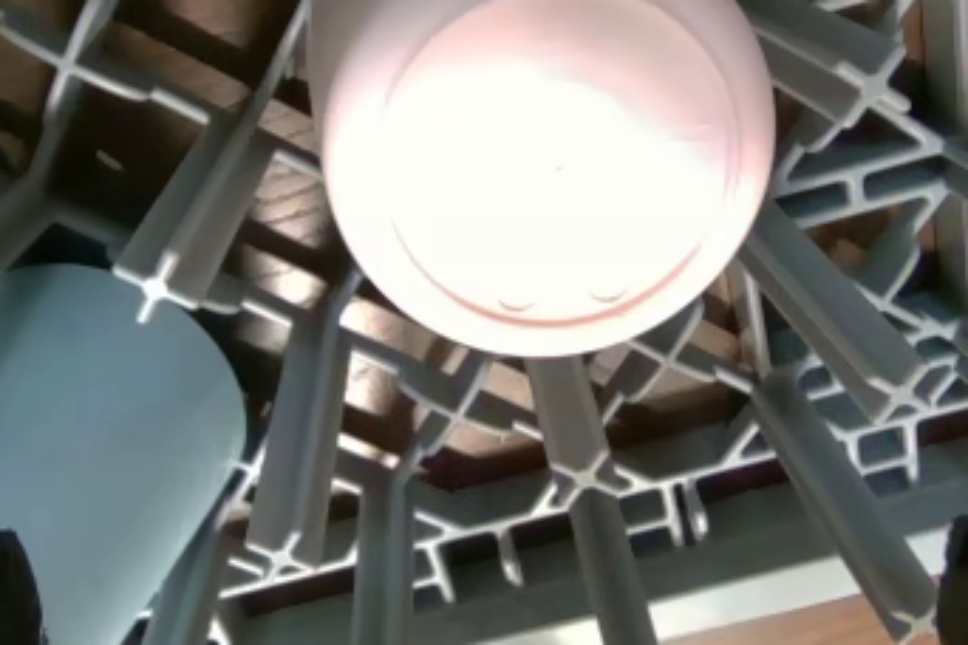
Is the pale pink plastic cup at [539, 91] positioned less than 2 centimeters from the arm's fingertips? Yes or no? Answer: No.
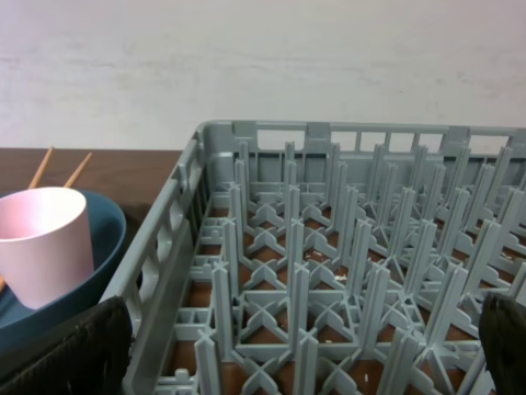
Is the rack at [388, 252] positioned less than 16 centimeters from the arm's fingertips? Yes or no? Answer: No.
